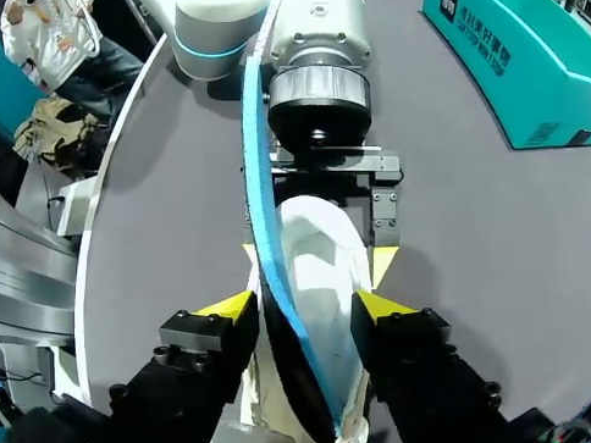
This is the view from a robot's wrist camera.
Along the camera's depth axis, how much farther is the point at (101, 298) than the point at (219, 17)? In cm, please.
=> 9
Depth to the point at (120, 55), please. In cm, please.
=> 87
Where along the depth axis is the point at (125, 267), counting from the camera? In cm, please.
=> 29
